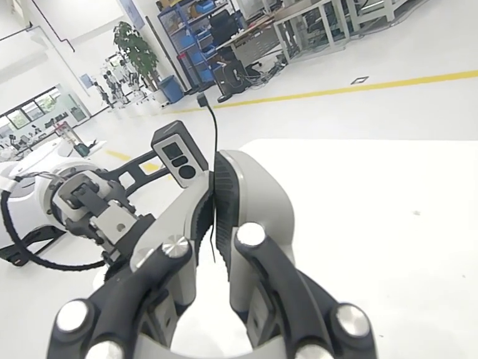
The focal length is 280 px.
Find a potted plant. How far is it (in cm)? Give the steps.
Position in the image: (131, 44)
Opposite edges: (116, 25), (157, 78)
Size in the image = sqrt((157 - 116)^2 + (78 - 25)^2) = 67 px
Actual size ≈ 120.7 cm
Distance = focal length * actual size / size in the image = 280 * 120.7 / 67 = 504.4 cm
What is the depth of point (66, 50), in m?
6.177
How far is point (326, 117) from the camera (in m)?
2.285
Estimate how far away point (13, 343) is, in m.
1.764
